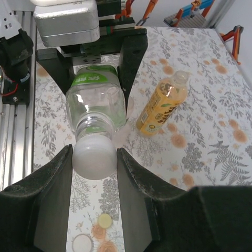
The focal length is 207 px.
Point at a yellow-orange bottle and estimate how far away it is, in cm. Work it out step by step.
Pixel: (163, 103)
Edges: (153, 93), (173, 110)
Size in pixels = √((173 - 153)² + (110 - 93)²) = 26 px
Real size ≈ 5.4 cm
Depth = focal length × real size / size in pixels = 207 × 5.4 / 26 = 43.0 cm
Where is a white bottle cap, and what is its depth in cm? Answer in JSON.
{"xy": [95, 156], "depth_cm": 13.8}
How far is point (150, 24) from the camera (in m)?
0.871
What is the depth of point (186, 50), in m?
0.755
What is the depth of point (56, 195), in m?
0.085
